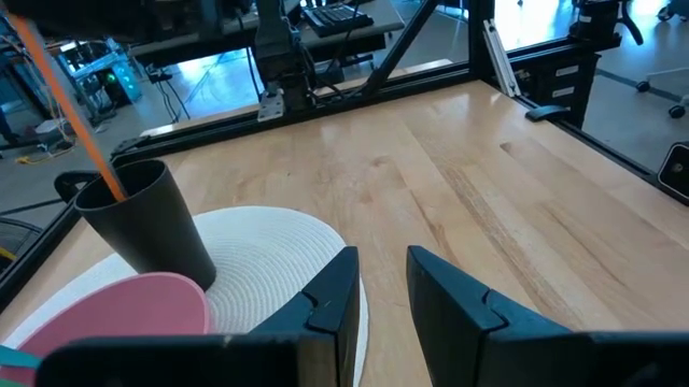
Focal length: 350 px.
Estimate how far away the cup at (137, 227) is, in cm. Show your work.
Physical size: about 7.5 cm
Opposite edges: (115, 250), (178, 187)
Size in pixels = sqrt((178 - 115)^2 + (250 - 187)^2) = 89 px
Depth = focal length * physical size / size in pixels = 350 * 7.5 / 89 = 29.5 cm
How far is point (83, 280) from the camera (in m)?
0.416
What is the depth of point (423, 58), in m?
3.198
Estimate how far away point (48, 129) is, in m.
4.030
